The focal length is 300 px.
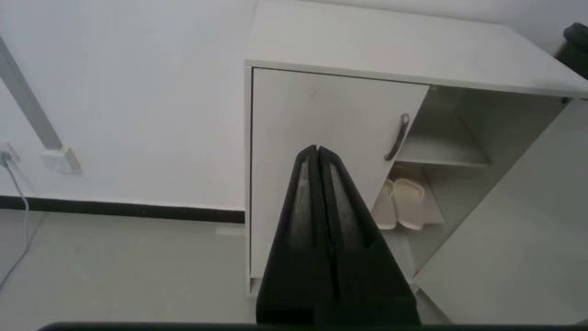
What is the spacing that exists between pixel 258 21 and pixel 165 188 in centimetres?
73.2

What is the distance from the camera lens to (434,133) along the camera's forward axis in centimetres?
70.8

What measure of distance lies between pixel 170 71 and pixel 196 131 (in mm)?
185

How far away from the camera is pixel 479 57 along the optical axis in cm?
48.7

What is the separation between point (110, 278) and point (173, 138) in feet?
1.717

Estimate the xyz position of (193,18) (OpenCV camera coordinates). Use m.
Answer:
(-0.212, -0.320, 0.640)

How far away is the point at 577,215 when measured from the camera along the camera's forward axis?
1.671 feet

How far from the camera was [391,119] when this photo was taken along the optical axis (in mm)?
467

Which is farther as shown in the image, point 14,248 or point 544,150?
point 14,248

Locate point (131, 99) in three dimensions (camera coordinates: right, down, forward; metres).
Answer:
(-0.418, -0.179, 0.779)

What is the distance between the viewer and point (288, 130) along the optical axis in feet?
1.539

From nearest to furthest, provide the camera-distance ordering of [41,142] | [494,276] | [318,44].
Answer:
[318,44]
[494,276]
[41,142]

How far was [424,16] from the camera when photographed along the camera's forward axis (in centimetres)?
61.4

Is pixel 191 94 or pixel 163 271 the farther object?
pixel 163 271

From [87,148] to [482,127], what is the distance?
1.080m

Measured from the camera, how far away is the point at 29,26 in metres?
0.650

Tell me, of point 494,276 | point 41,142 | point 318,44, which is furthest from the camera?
point 41,142

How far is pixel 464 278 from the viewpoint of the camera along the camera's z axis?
0.746 metres

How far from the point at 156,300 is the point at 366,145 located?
84.3 cm

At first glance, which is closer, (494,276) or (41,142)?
(494,276)

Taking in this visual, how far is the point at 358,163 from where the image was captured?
534 millimetres

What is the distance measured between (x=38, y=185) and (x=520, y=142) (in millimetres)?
1389

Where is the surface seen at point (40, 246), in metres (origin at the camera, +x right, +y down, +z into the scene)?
(-0.860, 0.269, 1.016)
